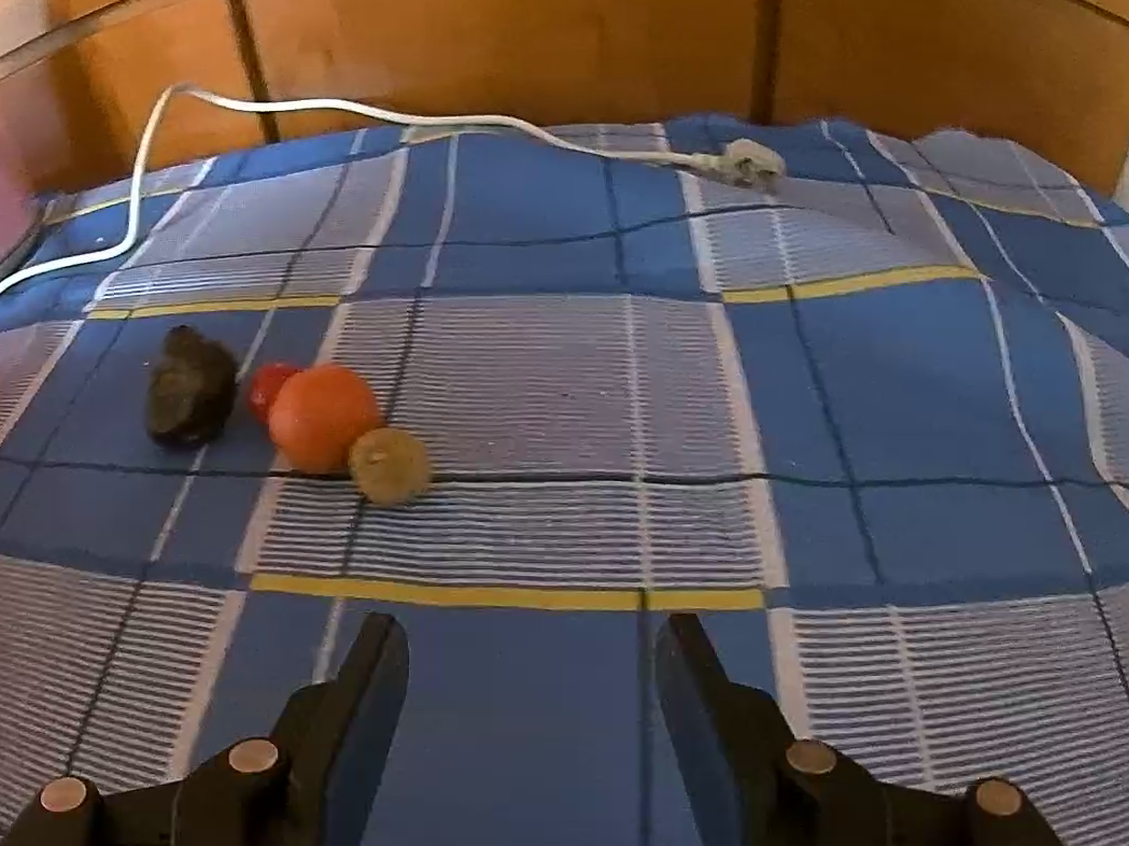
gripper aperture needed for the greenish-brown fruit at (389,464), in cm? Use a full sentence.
The real width of the greenish-brown fruit at (389,464) is roughly 2.7 centimeters.

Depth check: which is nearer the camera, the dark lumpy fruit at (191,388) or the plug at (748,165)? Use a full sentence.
Of the plug at (748,165) and the dark lumpy fruit at (191,388), the one nearer the lens is the dark lumpy fruit.

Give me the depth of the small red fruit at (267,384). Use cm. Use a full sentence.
The small red fruit at (267,384) sits 24.0 centimeters from the camera.

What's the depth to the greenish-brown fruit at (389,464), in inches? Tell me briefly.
The greenish-brown fruit at (389,464) sits 8.2 inches from the camera.

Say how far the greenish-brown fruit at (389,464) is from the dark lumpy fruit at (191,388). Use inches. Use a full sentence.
Measured in 3D, the distance from the greenish-brown fruit at (389,464) to the dark lumpy fruit at (191,388) is 3.7 inches.

